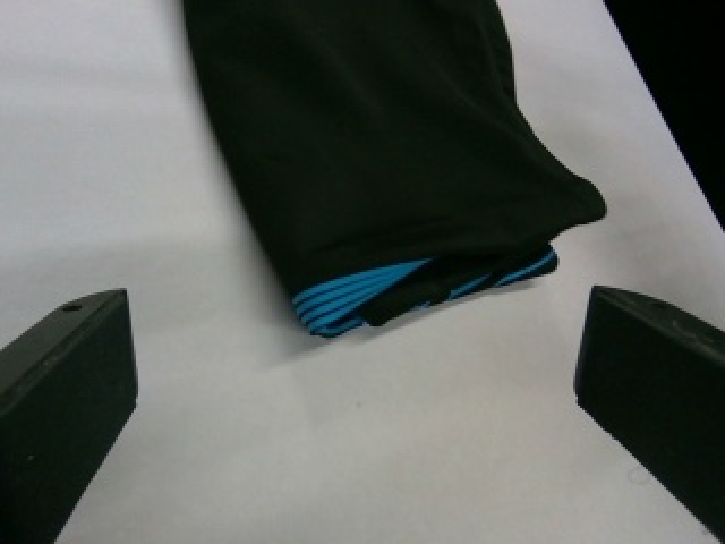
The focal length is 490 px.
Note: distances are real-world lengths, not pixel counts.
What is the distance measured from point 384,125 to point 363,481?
13.1 cm

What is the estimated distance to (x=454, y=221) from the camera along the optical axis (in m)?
0.188

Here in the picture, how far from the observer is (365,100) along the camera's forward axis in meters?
0.193

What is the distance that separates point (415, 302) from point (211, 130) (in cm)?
9.8

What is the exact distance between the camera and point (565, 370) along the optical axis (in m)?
0.253

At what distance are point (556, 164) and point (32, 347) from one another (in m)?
0.220

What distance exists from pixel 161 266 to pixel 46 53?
7.9cm

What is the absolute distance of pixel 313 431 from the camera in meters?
0.159

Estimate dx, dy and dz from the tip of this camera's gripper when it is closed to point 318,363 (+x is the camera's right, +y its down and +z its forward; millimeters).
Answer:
(-14, 24, 55)

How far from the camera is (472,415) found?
20.4 centimetres

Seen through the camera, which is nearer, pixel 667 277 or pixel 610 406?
pixel 610 406

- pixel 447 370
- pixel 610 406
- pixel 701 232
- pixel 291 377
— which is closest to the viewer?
pixel 610 406

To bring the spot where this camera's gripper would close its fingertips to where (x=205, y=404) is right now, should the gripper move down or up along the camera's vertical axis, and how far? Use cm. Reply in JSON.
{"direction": "down", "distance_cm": 3.1}

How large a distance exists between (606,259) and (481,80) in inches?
5.97

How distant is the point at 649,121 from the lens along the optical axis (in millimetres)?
466

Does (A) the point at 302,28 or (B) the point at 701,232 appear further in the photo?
(B) the point at 701,232

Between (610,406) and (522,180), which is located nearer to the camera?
(610,406)

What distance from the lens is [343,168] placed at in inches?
6.96

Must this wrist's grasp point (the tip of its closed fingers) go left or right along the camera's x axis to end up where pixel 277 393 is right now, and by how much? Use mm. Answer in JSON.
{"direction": "left", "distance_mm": 26}

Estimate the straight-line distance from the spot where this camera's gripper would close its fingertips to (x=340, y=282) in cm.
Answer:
4.0

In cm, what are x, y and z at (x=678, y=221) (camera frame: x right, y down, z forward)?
(25.3, -4.1, 41.8)

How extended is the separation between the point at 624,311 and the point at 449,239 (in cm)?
9.9

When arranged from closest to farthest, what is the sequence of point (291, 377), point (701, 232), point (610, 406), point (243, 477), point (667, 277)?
point (610, 406) → point (243, 477) → point (291, 377) → point (667, 277) → point (701, 232)

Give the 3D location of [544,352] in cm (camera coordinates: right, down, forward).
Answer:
(8.8, 3.9, 24.9)

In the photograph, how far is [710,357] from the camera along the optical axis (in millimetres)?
74

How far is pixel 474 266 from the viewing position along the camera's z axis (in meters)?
0.203

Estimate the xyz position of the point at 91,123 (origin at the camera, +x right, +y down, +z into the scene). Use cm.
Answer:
(-8.6, -4.7, 14.9)
